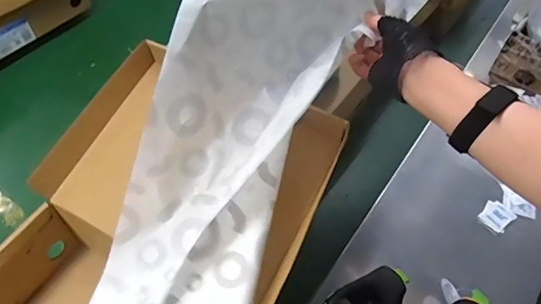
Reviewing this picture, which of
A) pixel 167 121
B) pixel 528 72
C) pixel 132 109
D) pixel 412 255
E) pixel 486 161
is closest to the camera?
pixel 486 161

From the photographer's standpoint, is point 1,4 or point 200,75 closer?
point 200,75

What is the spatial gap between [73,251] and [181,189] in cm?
22.9

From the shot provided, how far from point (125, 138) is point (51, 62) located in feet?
1.396

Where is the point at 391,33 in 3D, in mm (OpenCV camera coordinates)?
(133, -131, 465)

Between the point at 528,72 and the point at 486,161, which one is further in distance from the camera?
the point at 528,72

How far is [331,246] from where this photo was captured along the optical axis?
0.687m

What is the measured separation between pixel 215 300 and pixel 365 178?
349 millimetres

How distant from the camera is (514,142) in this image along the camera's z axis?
1.185 feet

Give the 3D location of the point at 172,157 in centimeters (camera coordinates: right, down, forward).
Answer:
(-11.0, 0.6, 47.4)

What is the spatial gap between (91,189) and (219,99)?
20.2 centimetres

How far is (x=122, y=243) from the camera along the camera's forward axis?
489 millimetres

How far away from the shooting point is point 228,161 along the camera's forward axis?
1.653 ft

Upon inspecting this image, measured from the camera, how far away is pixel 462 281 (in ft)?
1.968

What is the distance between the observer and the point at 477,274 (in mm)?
594

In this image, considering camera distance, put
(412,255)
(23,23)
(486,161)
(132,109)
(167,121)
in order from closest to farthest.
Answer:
(486,161)
(167,121)
(132,109)
(412,255)
(23,23)

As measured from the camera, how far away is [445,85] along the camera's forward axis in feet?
1.341

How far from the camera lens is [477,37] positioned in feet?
3.004

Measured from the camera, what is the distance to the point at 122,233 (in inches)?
19.23

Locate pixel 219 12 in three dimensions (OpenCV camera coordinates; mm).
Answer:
(-51, -142, 431)

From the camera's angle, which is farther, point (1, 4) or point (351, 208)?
point (1, 4)

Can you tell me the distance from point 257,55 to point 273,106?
0.219ft

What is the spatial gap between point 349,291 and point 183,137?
246 mm
